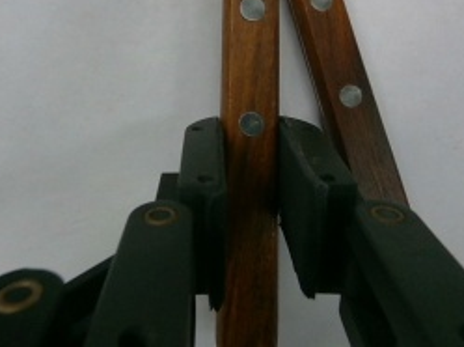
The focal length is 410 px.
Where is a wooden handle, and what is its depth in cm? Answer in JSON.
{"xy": [351, 118], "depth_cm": 10.9}
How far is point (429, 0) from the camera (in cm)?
11.6
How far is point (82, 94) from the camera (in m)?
0.117
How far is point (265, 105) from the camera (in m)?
0.085
